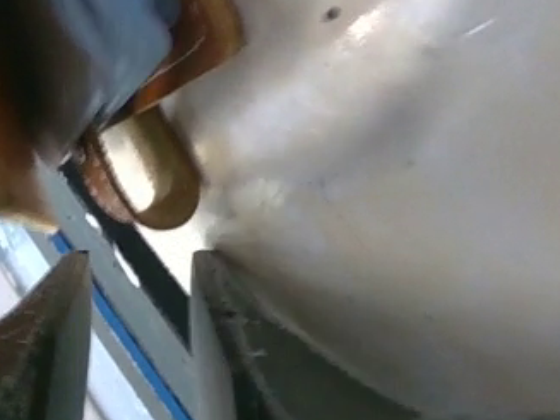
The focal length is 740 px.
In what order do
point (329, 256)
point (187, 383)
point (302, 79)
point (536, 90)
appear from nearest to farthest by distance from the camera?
point (536, 90)
point (302, 79)
point (329, 256)
point (187, 383)

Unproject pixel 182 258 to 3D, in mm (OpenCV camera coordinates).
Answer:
(-23, 11, 167)

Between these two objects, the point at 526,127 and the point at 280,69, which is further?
the point at 280,69

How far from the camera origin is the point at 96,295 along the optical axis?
0.280 m

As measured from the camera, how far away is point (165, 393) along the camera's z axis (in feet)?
0.897

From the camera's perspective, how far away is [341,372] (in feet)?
0.294

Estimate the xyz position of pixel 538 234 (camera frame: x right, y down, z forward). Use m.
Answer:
(0.022, 0.002, 0.068)

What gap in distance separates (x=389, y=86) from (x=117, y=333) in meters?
0.225

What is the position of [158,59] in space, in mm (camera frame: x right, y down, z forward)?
(-14, -18, 85)

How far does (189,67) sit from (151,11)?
1.2 cm

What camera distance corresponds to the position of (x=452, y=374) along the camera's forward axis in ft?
0.310

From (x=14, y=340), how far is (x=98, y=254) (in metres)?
0.158

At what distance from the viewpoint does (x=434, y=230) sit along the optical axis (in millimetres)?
80

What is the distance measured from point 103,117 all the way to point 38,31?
0.015m

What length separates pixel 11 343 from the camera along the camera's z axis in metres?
0.092

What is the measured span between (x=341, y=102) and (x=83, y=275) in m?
0.067

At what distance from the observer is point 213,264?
0.436 ft

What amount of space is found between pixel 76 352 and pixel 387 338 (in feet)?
0.158

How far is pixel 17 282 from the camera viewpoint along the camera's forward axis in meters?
0.570

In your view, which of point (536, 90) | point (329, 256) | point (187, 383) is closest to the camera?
point (536, 90)

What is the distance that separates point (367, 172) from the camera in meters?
0.083

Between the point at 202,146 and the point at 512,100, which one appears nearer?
the point at 512,100
